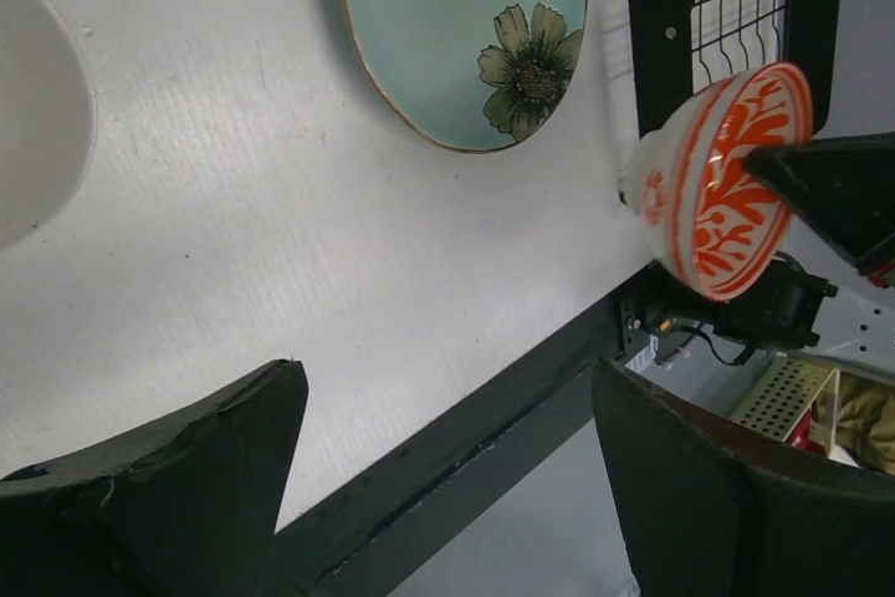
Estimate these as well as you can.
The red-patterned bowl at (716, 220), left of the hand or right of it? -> Right, that's it.
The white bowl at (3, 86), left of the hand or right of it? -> Left, that's it.
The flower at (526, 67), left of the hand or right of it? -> Right, that's it.
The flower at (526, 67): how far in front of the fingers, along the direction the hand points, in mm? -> 296 millimeters ahead.
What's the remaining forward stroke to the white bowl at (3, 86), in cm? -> 12.2 centimeters or so.
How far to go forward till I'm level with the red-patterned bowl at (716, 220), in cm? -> Still 15.4 centimeters.
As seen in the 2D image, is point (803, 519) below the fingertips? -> Yes.
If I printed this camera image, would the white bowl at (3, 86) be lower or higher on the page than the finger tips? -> In the camera image, the white bowl at (3, 86) appears higher than the finger tips.
